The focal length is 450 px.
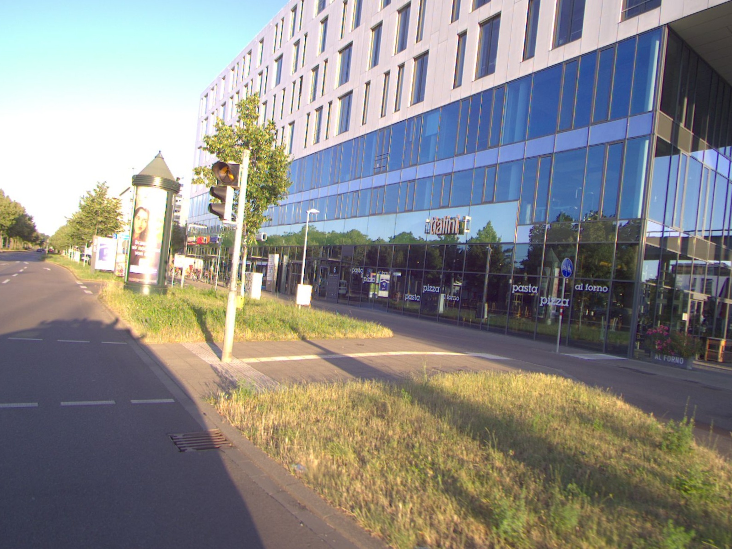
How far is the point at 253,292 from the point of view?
23678 millimetres

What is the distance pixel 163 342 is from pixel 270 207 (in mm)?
6965

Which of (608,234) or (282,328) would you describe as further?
(608,234)

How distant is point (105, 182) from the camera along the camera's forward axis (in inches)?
1476

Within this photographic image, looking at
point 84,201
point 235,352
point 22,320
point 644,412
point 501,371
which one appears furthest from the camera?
point 84,201

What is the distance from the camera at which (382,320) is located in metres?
21.1

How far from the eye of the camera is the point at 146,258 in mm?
16339

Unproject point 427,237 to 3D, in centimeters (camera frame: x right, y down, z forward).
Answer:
(319, -184, 2347)

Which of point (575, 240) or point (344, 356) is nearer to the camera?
point (344, 356)

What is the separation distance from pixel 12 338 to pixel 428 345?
939 centimetres

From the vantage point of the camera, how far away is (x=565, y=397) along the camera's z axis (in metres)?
7.18

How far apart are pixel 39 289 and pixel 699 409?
22.1 m

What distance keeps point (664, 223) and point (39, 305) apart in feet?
66.0

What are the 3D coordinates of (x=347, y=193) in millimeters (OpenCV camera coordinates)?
(-1305, -5238, 30410)

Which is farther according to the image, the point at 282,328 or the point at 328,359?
the point at 282,328

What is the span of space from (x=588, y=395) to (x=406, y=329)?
10765 mm

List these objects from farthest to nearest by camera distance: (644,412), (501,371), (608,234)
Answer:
(608,234)
(501,371)
(644,412)

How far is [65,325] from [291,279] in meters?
25.5

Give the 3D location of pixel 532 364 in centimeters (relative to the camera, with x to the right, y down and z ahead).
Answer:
(407, 213, 1110)

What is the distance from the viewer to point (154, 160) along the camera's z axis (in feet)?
55.7

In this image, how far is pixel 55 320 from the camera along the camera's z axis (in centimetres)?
1051

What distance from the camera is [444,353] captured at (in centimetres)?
1082

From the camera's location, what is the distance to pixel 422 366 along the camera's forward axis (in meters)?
8.61
